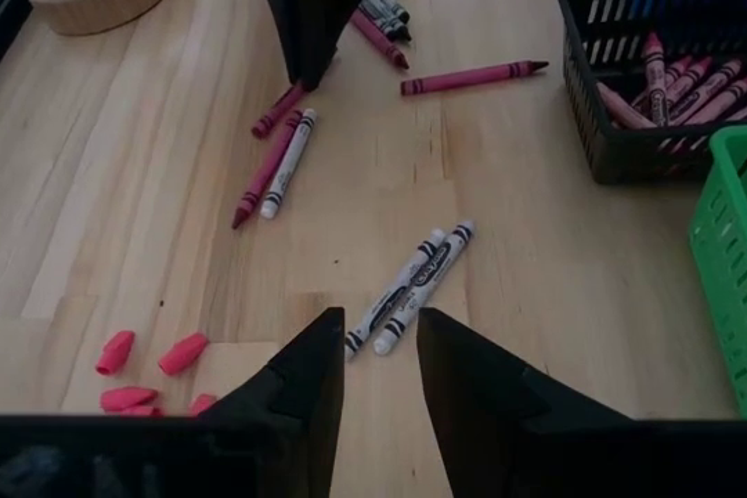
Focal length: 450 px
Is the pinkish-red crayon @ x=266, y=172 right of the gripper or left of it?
Left.
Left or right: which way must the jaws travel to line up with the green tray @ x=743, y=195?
Right.
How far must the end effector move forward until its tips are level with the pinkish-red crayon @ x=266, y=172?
178 millimeters.
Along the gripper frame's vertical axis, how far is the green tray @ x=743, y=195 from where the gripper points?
Up 21 millimeters.
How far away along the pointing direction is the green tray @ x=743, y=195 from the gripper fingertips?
59 millimeters.
